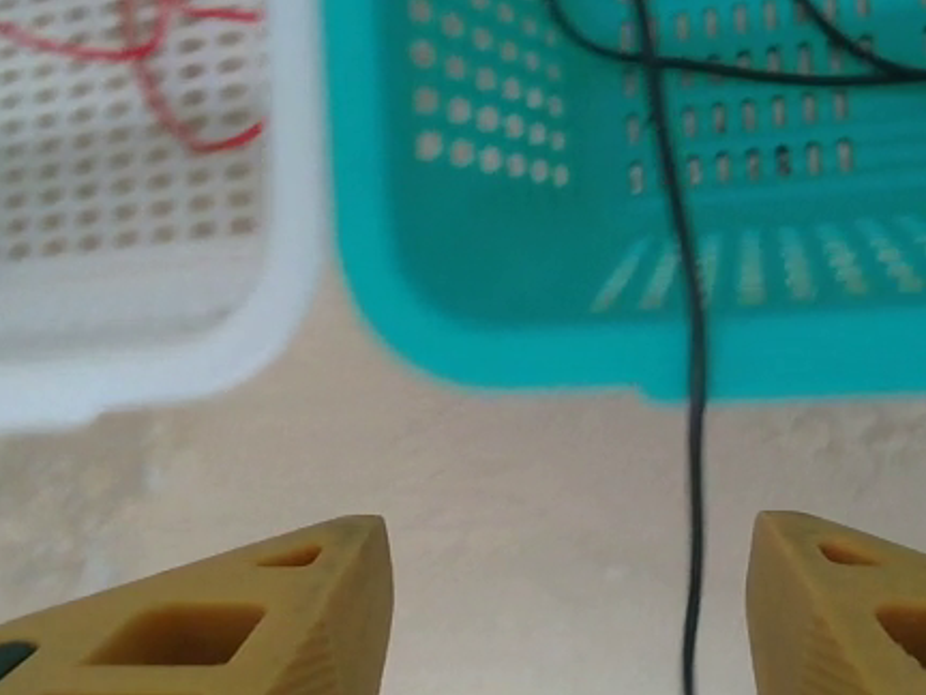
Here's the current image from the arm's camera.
* **range to the white basket located at 82,269 from gripper tips (centimeters):** 28.1
